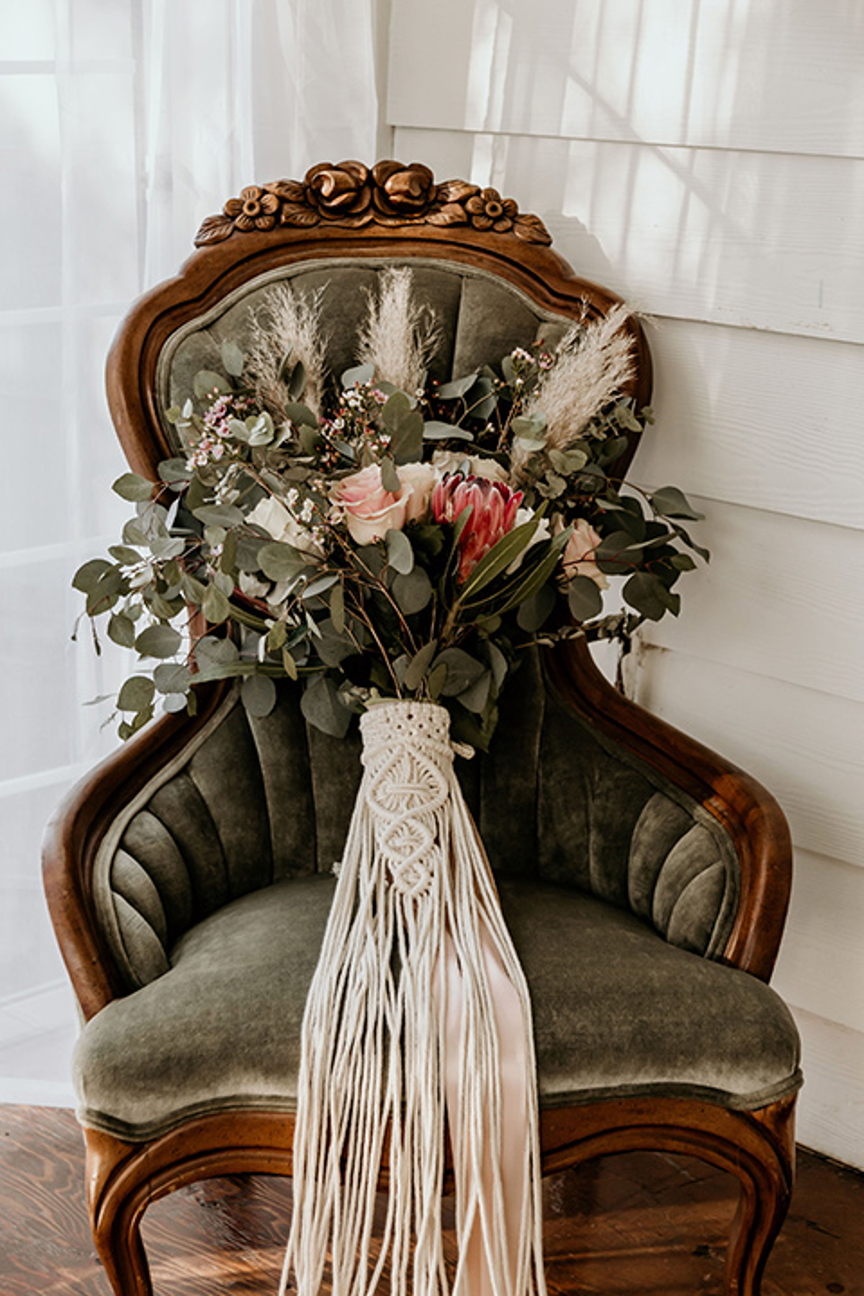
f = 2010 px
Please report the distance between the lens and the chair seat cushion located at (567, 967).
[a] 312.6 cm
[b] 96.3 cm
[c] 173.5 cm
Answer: c
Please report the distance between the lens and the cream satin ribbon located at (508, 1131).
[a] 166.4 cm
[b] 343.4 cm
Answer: a
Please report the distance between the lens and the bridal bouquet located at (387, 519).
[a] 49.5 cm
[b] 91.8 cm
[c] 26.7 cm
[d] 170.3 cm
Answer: d
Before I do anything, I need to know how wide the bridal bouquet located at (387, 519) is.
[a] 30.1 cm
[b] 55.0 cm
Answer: b
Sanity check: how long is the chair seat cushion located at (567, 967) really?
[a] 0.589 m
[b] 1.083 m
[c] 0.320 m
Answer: a
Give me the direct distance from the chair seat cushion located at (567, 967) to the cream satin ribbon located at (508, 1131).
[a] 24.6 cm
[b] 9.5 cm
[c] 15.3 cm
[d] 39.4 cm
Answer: c
